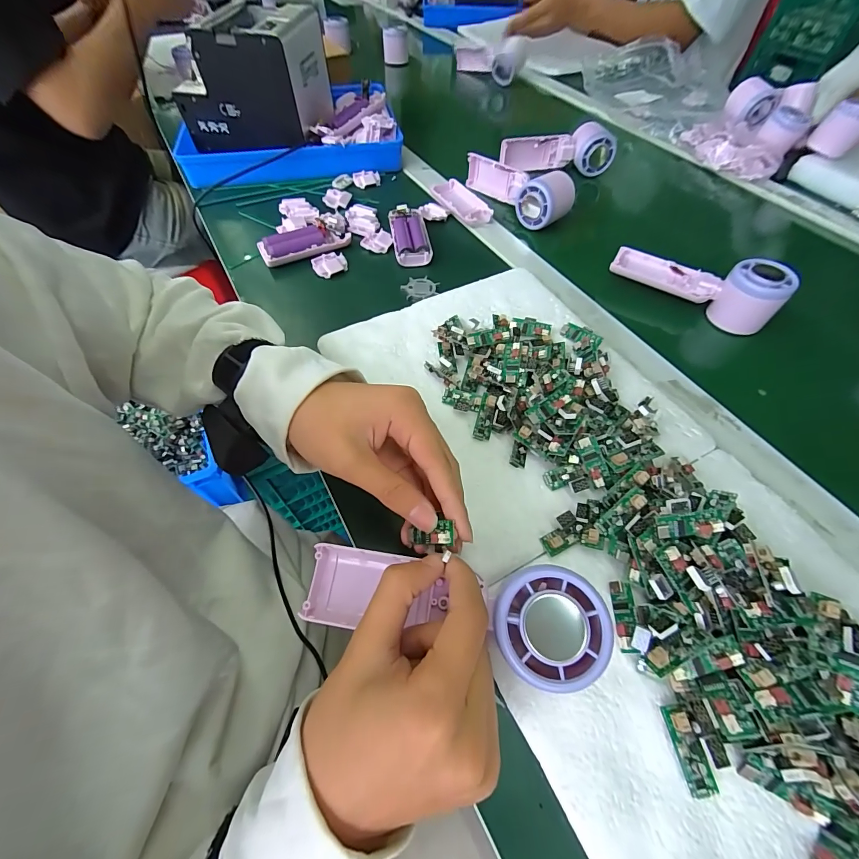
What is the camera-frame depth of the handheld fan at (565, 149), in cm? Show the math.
Opposite edges: (501, 142), (616, 151)
Actual size parallel to the image plane ≈ 17.5 cm
Size in the image = √((616 - 501)² + (151 - 142)²) = 115 px
Focal length ≈ 380 px
Depth = focal length · actual size / size in the image = 380 · 17.5 / 115 = 57.8 cm
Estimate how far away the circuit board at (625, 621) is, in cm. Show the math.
Opposite edges: (619, 580), (631, 654)
Actual size parallel to the image plane ≈ 4.6 cm
Size in the image = √((631 - 619)² + (654 - 580)²) = 75 px
Depth = focal length · actual size / size in the image = 380 · 4.6 / 75 = 23.3 cm
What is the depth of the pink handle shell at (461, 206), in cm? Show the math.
Opposite edges: (438, 183), (488, 223)
Actual size parallel to the image plane ≈ 8.8 cm
Size in the image = √((488 - 438)² + (223 - 183)²) = 64 px
Depth = focal length · actual size / size in the image = 380 · 8.8 / 64 = 52.3 cm
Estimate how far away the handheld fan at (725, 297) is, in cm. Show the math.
Opposite edges: (609, 270), (800, 285)
Actual size parallel to the image plane ≈ 20.5 cm
Size in the image = √((800 - 609)² + (285 - 270)²) = 192 px
Depth = focal length · actual size / size in the image = 380 · 20.5 / 192 = 40.6 cm
